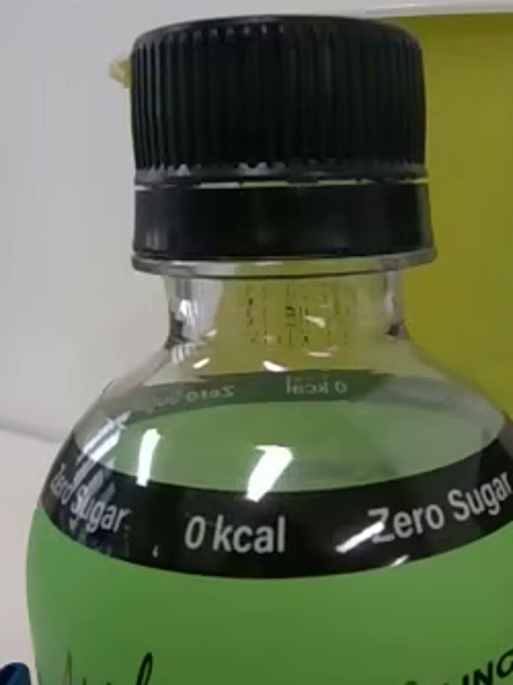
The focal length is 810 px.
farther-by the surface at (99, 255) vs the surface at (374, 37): 49.5 cm
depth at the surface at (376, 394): 7.9 cm
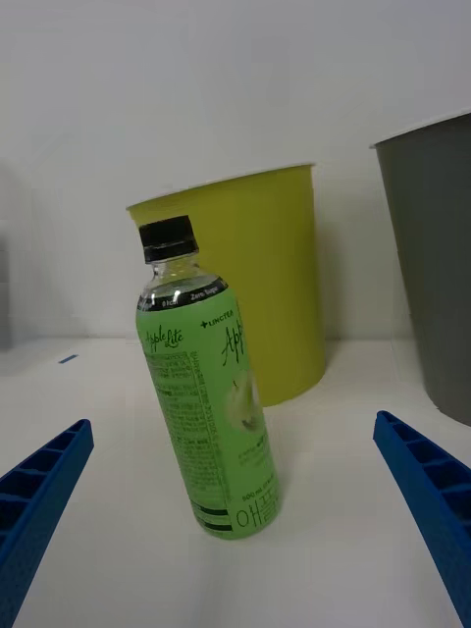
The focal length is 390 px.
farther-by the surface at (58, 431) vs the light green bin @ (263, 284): 9.4 cm
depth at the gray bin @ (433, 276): 28.0 cm
